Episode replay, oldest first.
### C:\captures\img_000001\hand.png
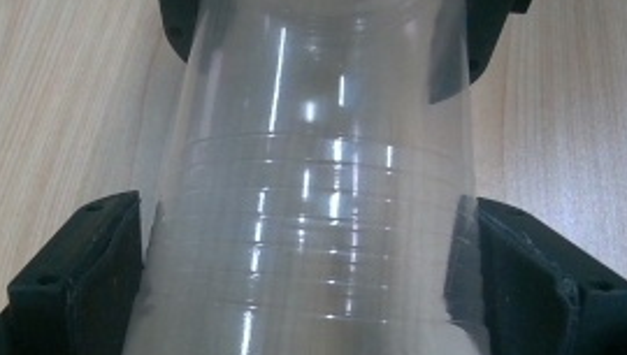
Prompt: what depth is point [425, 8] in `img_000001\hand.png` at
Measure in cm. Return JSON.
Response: {"answer_cm": 9.1}

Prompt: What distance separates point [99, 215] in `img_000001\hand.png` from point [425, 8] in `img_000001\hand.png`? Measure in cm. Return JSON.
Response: {"answer_cm": 6.7}

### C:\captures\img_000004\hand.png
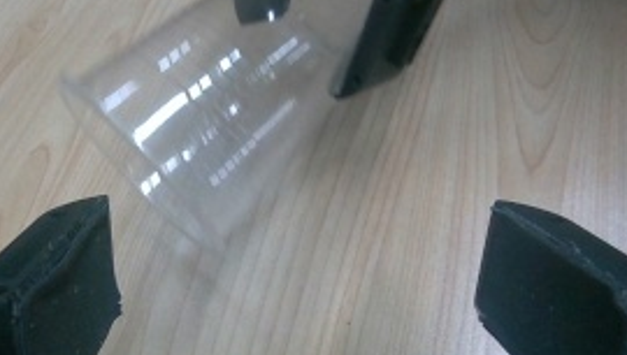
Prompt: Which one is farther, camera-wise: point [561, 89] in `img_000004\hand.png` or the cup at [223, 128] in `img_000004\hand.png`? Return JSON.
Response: {"answer": "point [561, 89] in `img_000004\\hand.png`"}

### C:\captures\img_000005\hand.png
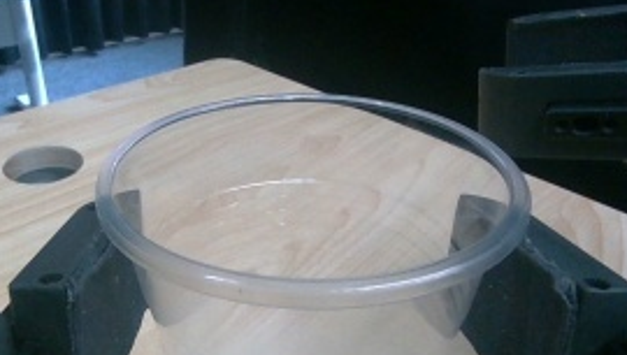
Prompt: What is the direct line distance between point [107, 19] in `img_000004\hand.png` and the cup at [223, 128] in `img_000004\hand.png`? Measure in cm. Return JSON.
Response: {"answer_cm": 19.2}

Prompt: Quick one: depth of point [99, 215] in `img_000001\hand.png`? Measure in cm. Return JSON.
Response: {"answer_cm": 8.6}

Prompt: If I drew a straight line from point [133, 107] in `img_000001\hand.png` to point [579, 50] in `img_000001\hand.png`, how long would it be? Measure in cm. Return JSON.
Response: {"answer_cm": 16.7}

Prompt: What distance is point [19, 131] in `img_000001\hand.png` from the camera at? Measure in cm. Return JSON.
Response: {"answer_cm": 20.0}

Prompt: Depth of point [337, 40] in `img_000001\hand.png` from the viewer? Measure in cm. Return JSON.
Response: {"answer_cm": 8.7}

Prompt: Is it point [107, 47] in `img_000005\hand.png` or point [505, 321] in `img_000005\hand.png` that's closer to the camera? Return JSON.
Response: {"answer": "point [505, 321] in `img_000005\\hand.png`"}

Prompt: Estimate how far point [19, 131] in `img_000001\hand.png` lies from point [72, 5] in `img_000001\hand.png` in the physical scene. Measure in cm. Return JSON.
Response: {"answer_cm": 7.2}

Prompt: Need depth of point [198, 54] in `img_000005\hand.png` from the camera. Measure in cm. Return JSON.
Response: {"answer_cm": 138.0}

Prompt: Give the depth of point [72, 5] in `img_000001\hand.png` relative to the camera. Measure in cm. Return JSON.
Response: {"answer_cm": 23.4}

